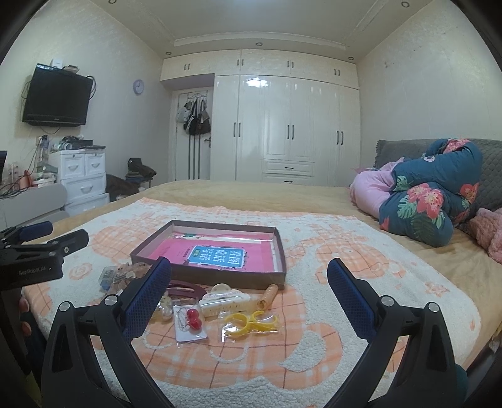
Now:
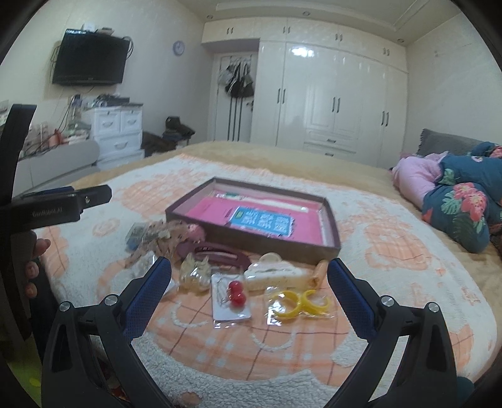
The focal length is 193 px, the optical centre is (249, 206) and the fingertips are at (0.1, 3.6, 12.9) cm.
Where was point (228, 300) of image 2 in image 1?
[186, 325]
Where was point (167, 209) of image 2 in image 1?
[132, 253]
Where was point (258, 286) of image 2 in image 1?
[213, 312]
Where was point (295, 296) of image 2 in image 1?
[244, 317]
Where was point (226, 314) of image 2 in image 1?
[187, 336]
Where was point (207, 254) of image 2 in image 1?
[168, 289]
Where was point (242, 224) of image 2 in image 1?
[199, 261]
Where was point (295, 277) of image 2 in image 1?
[244, 302]
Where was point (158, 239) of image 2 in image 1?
[126, 279]
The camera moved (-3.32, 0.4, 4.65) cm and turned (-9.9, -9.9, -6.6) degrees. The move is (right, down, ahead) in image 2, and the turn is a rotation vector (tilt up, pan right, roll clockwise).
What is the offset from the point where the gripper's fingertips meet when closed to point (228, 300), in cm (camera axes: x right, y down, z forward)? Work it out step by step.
Same point in image 1: (186, 325)
Lens distortion: too large to triangulate
Depth ≈ 19.4 cm
Right of the camera ≈ -2.3 cm
Down from the camera ≈ 10.4 cm
Offset = (right, down, depth) − fingertips = (-2.3, 10.4, 19.4) − (0.1, 3.6, 12.9) = (-2.4, 6.8, 6.5) cm
Between the fingers? no
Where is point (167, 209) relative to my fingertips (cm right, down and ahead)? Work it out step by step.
Same point in image 1: (132, 253)
Lens distortion: too large to triangulate
Depth ≈ 32.2 cm
Right of the camera ≈ -14.6 cm
Down from the camera ≈ 0.6 cm
Offset = (right, down, depth) − fingertips = (-14.6, 0.6, 32.2) − (0.1, 3.6, 12.9) = (-14.7, -3.0, 19.3) cm
Between the fingers? no
